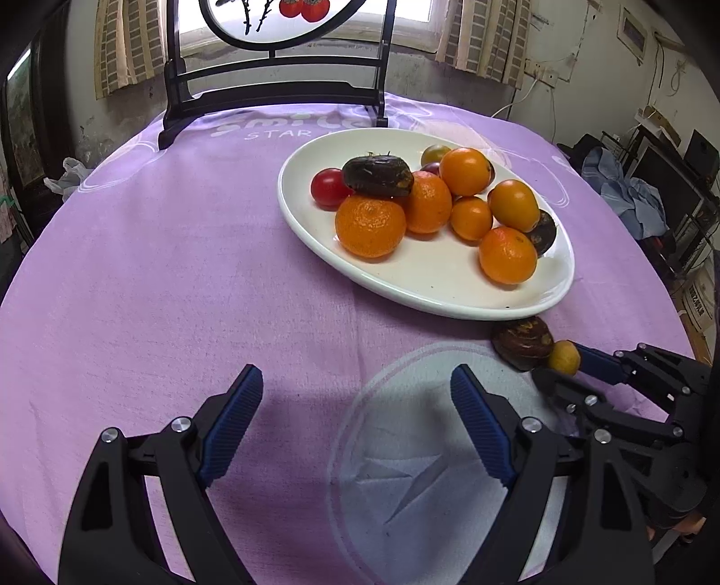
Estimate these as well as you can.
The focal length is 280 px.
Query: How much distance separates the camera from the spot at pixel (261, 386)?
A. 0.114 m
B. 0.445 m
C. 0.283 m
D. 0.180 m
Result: A
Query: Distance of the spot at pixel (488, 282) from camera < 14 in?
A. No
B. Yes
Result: B
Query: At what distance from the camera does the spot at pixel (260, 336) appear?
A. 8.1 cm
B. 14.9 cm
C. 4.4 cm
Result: B
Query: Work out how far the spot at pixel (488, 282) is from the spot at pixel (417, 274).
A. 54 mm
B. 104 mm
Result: A
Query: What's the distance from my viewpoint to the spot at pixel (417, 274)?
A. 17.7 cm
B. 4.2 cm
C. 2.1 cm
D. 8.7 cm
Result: A
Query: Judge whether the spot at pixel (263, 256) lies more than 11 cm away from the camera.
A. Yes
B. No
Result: A
